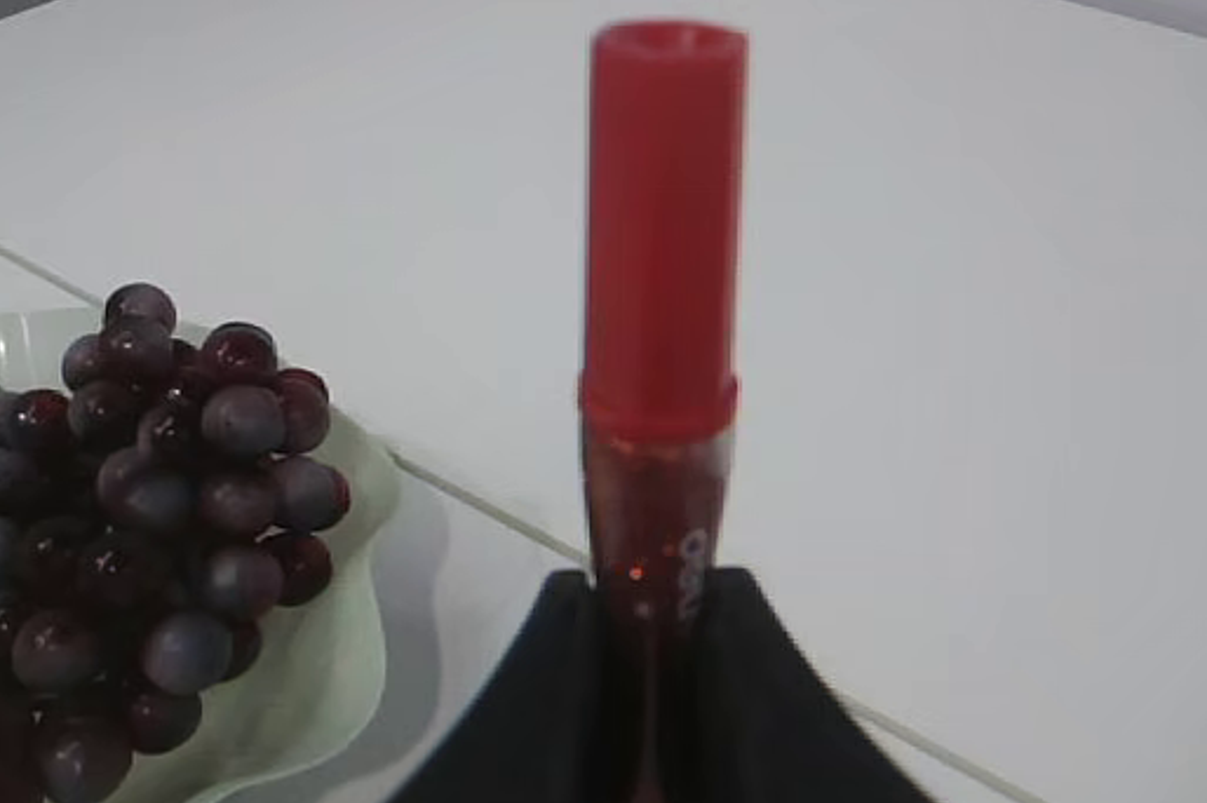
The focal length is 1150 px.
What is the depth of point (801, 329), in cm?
46.9
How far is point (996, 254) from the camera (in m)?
0.52
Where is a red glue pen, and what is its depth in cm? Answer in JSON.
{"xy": [665, 78], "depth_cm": 8.5}
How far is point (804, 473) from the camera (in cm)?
40.5
